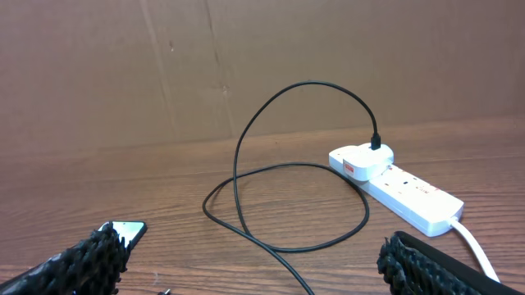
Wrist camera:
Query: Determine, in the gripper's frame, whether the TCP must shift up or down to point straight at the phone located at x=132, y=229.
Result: down
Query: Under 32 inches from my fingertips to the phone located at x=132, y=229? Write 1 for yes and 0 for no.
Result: 1
